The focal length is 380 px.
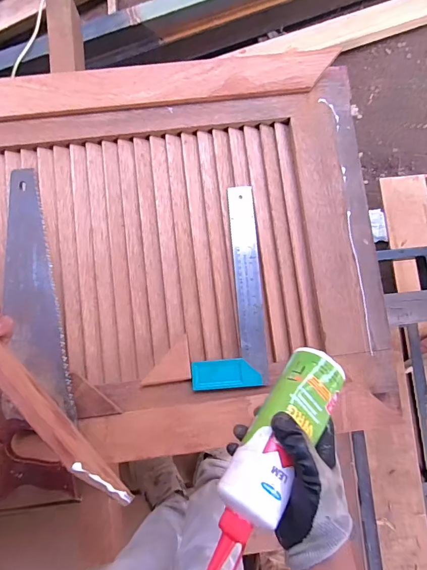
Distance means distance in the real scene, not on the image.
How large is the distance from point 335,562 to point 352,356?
27.9 centimetres

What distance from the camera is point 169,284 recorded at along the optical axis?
0.579 metres

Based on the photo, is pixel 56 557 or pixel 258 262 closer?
pixel 258 262

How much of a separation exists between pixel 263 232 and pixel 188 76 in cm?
26.9

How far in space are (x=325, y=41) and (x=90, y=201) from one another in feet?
5.183

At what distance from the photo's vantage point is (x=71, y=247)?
58.2cm

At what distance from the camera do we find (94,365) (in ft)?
1.834

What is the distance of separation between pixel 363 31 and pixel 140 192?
1.621m

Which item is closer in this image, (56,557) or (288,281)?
(288,281)

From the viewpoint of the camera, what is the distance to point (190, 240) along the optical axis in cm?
58.7

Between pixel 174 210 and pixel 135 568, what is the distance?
1.990 feet

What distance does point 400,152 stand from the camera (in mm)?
1694

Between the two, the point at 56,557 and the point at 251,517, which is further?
the point at 56,557

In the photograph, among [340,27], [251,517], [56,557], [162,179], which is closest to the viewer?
[251,517]

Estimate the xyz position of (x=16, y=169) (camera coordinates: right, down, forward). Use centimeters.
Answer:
(-30.8, -18.0, 59.0)

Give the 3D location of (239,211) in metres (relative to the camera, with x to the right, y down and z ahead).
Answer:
(0.040, -0.113, 0.583)

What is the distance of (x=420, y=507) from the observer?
3.966 ft

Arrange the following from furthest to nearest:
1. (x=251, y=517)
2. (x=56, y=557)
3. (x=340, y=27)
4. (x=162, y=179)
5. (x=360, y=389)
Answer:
1. (x=340, y=27)
2. (x=56, y=557)
3. (x=162, y=179)
4. (x=360, y=389)
5. (x=251, y=517)

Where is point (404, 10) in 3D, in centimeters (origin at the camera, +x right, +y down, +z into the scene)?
(82.0, -117.8, 161.9)

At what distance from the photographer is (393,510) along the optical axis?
1.237 meters

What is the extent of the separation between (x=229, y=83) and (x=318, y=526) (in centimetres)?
58.8

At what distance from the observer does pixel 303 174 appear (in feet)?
1.909

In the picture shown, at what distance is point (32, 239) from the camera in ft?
1.874
